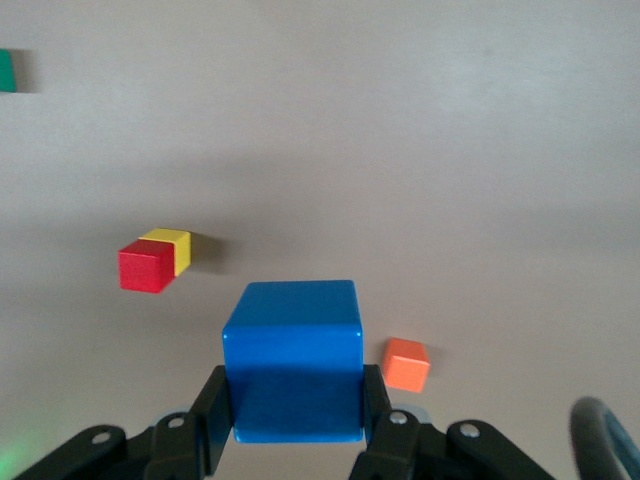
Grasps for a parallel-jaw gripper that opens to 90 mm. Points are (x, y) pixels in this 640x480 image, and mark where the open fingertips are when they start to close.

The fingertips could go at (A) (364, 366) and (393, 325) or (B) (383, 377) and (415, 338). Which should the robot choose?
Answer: B

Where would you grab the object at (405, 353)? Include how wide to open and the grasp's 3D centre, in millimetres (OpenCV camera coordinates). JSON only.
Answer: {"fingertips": [[383, 376], [422, 340]], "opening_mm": 80, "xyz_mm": [115, 168, 553]}

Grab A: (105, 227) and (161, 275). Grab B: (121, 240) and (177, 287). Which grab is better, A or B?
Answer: B

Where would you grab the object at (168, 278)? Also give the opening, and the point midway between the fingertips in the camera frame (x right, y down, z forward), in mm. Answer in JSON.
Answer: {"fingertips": [[116, 248], [184, 275]], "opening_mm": 90, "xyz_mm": [-211, 25, 473]}

